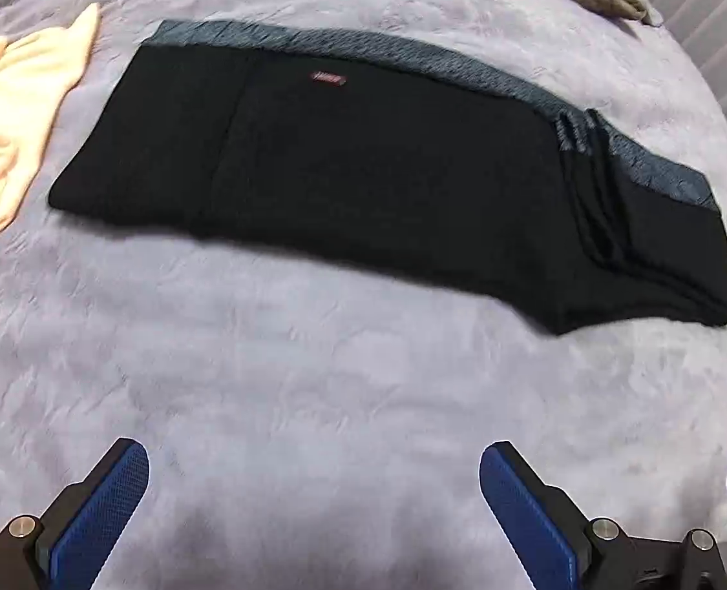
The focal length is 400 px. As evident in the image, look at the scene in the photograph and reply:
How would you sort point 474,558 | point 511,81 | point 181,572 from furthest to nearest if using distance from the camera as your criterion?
point 511,81 → point 474,558 → point 181,572

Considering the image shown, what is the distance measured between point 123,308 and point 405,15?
334 mm

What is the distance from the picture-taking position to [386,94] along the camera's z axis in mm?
247

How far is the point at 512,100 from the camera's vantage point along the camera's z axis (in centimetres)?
27.4

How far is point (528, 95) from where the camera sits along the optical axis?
279 millimetres

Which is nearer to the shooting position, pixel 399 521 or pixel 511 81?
pixel 399 521

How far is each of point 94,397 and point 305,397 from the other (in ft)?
0.352

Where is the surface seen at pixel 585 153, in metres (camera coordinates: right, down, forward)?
(0.184, -0.117, 0.275)

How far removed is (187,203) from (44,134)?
0.452 feet

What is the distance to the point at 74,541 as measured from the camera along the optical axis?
0.173ft

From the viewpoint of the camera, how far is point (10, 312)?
6.13 inches

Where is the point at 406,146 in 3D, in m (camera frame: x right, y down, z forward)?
(0.028, -0.093, 0.235)

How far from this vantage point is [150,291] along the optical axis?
0.183 metres

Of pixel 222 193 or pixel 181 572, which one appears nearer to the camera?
pixel 181 572

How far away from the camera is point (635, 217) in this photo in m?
0.238

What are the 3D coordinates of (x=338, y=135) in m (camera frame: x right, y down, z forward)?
(-0.013, -0.096, 0.226)

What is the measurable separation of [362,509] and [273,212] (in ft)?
0.512

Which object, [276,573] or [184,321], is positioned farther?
[184,321]

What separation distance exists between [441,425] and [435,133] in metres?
0.179

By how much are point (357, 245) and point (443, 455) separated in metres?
0.117

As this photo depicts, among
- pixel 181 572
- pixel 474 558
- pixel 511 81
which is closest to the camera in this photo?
pixel 181 572

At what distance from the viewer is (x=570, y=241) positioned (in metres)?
0.239

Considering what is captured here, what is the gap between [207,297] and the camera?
0.190 metres
